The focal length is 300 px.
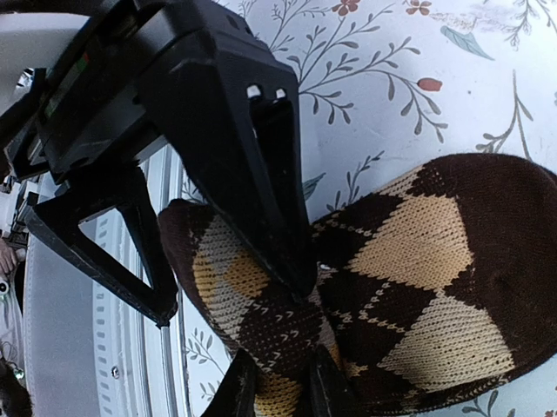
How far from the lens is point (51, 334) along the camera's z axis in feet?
0.915

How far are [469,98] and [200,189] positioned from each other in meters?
0.109

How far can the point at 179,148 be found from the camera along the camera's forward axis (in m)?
0.063

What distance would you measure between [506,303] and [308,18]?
182 millimetres

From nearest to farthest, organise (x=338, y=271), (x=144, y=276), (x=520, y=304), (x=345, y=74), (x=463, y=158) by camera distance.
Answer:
(x=520, y=304)
(x=463, y=158)
(x=338, y=271)
(x=345, y=74)
(x=144, y=276)

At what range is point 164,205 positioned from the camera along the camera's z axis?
0.621 ft

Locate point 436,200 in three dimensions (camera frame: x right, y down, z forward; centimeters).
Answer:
(5.0, -0.2, 8.6)

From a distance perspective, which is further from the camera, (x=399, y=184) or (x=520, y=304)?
(x=399, y=184)

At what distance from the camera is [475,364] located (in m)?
0.063

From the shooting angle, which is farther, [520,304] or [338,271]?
[338,271]

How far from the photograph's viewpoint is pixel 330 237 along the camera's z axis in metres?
0.108

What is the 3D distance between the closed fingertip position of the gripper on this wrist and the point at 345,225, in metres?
0.052

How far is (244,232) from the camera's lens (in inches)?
2.95

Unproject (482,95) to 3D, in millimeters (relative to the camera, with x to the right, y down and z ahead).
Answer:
(83, -46, 96)

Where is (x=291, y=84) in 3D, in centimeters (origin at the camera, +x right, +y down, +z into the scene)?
(0.4, -4.2, 9.7)

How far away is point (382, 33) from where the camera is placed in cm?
12.9

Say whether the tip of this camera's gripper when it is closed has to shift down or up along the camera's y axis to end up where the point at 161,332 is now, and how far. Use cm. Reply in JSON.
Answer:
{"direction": "down", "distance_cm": 2.5}

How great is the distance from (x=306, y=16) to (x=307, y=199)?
0.123m

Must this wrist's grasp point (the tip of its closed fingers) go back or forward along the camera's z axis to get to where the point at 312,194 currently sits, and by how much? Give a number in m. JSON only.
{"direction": "forward", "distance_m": 0.036}

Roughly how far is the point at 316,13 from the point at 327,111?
8.0cm

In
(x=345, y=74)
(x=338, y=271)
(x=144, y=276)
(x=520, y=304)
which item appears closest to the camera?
(x=520, y=304)

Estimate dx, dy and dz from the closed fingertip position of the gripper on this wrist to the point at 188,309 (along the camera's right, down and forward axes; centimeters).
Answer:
(-5.2, 0.5, 6.0)

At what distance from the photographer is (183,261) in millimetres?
89

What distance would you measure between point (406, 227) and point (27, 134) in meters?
0.137

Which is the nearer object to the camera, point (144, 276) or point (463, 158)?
point (463, 158)

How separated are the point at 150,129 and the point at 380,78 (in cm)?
10.6

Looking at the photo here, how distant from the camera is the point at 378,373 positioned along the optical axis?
0.084m
